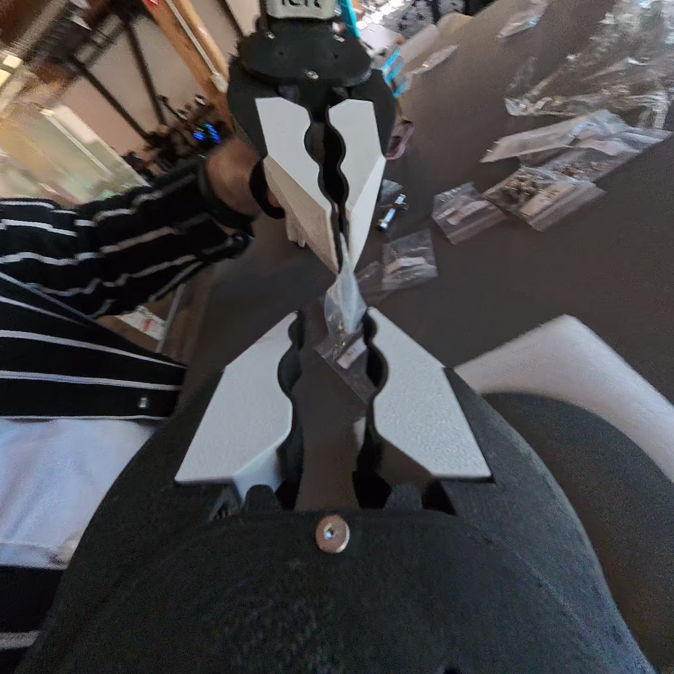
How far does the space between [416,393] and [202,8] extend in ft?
23.535

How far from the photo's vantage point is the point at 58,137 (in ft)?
8.498

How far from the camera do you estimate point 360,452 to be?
162 millimetres

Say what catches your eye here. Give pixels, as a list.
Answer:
- small clear bag [344, 302]

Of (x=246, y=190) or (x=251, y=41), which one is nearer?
(x=251, y=41)

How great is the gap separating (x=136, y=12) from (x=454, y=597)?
7.939m

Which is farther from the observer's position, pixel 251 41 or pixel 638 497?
pixel 251 41

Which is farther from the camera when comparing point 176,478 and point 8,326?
point 8,326

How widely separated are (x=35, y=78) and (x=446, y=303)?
452.3 cm

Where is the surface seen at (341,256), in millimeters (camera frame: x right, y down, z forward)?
(2, -35, 123)

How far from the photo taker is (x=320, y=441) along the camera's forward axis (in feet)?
0.586

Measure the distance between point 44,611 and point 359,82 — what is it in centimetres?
35.9

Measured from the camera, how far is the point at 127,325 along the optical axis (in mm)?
2512

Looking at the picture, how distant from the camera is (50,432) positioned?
0.213 meters

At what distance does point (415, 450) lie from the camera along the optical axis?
68 mm

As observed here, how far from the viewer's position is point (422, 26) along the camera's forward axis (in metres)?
3.951

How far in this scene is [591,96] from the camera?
0.742 ft

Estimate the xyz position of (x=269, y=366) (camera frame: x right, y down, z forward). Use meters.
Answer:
(-0.023, 0.010, 0.096)
